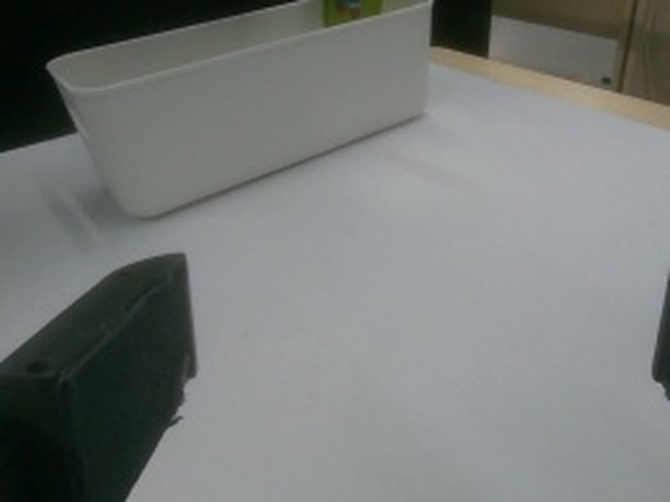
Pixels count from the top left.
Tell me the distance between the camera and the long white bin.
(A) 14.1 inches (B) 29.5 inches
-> (A) 14.1 inches
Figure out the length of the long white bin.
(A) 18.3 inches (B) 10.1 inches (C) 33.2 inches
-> (B) 10.1 inches
